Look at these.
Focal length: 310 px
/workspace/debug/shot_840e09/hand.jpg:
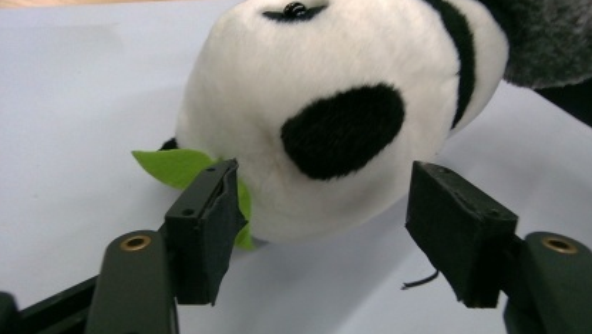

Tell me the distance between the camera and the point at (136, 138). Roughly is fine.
20 cm.

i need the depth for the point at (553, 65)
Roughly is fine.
18 cm.

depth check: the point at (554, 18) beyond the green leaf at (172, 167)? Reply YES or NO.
YES.

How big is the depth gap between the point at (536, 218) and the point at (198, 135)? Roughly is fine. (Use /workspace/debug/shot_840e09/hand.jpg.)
12 cm.

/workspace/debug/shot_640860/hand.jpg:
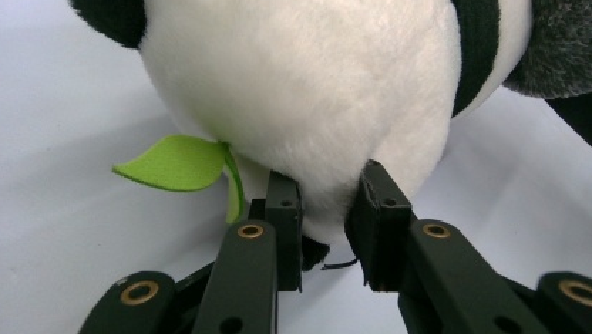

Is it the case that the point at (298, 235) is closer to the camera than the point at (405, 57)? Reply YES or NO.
YES.

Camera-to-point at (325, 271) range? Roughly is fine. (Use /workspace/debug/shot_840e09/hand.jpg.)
18 cm.

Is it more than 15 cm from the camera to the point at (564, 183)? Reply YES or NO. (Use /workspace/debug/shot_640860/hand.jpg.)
YES.

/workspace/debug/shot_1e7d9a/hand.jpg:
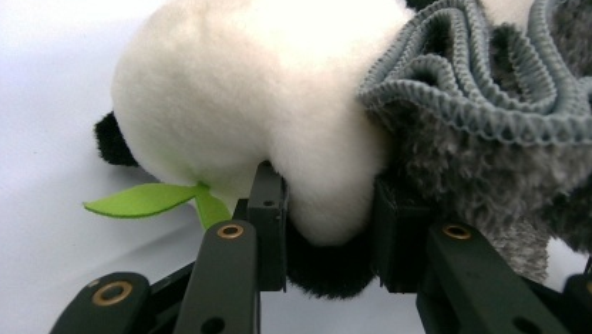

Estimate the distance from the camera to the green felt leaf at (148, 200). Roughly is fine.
12 cm.

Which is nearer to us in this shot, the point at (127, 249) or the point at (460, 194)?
The point at (460, 194).

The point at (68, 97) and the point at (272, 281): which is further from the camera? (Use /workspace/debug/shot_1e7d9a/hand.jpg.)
The point at (68, 97).

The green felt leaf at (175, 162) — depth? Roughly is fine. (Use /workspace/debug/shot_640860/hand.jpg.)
8 cm.

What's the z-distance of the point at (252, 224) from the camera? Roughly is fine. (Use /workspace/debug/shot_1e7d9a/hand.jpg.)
7 cm.

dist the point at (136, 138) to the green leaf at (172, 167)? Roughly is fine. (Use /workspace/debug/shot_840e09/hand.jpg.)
8 cm.

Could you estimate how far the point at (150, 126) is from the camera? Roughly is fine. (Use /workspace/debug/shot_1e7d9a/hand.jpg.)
10 cm.

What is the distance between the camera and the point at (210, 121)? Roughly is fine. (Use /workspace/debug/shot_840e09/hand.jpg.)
13 cm.

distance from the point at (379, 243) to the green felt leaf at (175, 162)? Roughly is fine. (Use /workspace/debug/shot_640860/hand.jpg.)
6 cm.

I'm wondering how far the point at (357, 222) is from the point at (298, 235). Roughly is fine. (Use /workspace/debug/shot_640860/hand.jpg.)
2 cm.

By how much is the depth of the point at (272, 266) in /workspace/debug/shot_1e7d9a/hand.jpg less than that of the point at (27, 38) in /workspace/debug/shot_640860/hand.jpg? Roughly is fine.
7 cm.

